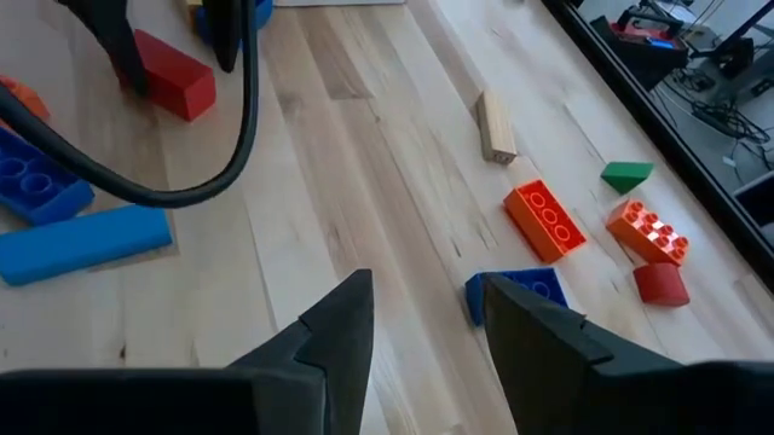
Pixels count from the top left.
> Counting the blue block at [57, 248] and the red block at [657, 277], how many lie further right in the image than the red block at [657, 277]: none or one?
none
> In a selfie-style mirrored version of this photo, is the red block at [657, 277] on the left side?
yes
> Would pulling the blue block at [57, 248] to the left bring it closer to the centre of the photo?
no
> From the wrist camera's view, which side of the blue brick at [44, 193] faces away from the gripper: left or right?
left
